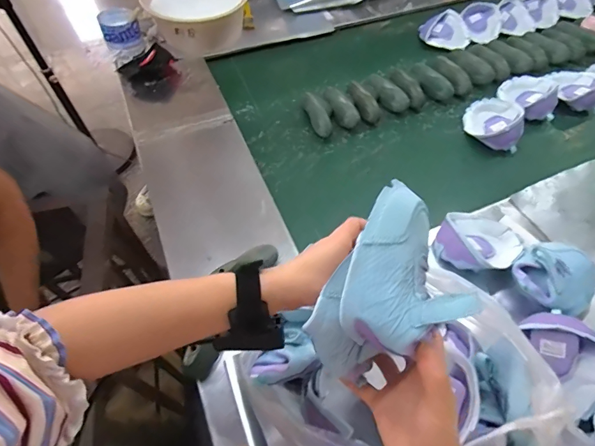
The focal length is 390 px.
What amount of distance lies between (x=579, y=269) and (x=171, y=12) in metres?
1.190

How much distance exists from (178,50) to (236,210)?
1.928ft

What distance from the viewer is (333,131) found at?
990mm

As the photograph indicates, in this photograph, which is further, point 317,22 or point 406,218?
point 317,22

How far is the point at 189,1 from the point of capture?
111.5cm

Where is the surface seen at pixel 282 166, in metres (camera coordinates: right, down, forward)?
(-0.035, -0.141, 0.949)

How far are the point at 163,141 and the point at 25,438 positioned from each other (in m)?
0.797

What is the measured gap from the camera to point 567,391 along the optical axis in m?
0.586

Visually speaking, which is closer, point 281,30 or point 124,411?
point 124,411

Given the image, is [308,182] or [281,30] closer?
[308,182]

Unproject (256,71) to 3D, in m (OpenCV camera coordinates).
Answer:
(-0.121, -0.462, 1.160)

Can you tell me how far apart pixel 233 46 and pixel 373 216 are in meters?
1.035

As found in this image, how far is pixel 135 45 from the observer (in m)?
1.123

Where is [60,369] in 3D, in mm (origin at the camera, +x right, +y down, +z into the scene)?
(-178, 109, 304)

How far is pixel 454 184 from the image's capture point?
2.910 ft

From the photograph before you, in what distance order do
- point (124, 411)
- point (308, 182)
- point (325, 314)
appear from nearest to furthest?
point (325, 314)
point (308, 182)
point (124, 411)

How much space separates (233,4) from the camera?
1120mm

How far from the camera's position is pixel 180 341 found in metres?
0.357

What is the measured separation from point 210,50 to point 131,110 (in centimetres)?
28.4

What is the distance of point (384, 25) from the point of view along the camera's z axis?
1.257 meters

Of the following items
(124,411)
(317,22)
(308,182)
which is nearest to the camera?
(308,182)

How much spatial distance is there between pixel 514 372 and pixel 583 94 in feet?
2.957

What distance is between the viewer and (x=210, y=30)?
3.528 ft
